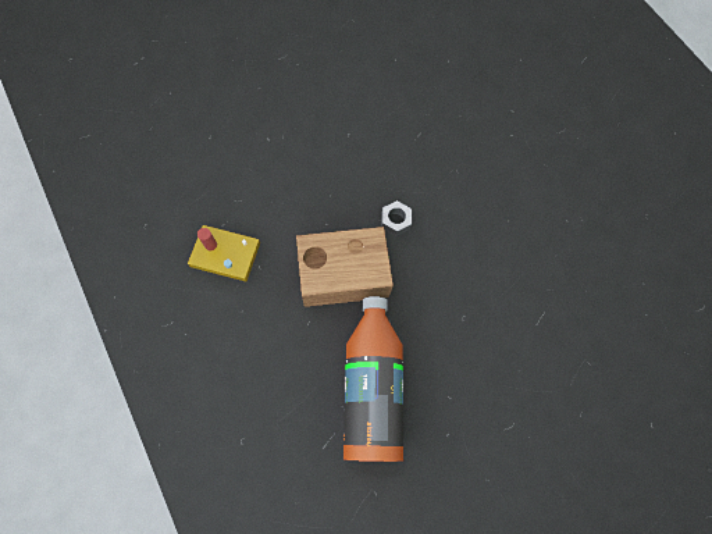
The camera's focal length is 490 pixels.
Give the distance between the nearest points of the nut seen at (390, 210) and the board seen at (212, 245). roughly 16.5 cm
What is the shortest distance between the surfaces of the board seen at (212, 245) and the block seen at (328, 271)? roughly 5.3 cm
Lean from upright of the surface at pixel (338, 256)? roughly 90°
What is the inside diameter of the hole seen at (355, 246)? roughly 2.0 cm
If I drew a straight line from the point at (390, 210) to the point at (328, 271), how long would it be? roughly 13.2 cm
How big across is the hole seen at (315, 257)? roughly 2.9 cm
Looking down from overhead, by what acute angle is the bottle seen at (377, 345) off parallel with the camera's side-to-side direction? roughly 89°
